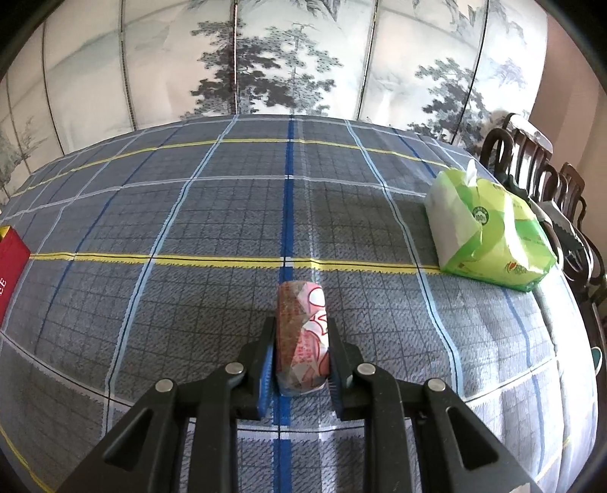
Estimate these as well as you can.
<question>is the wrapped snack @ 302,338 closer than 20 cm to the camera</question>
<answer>Yes.</answer>
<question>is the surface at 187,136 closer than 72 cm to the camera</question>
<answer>Yes.</answer>
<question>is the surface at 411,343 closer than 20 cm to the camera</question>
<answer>Yes.</answer>
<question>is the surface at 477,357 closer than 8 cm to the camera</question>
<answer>No.</answer>
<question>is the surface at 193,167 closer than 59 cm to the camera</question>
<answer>Yes.</answer>
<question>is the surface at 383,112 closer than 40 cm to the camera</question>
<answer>No.</answer>
